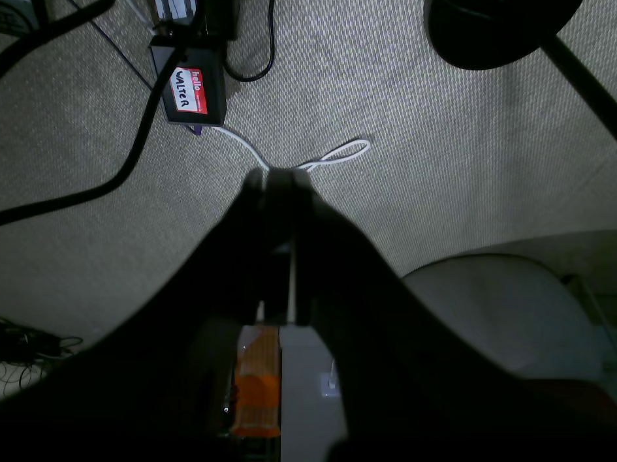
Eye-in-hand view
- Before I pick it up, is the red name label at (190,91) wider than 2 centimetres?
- yes
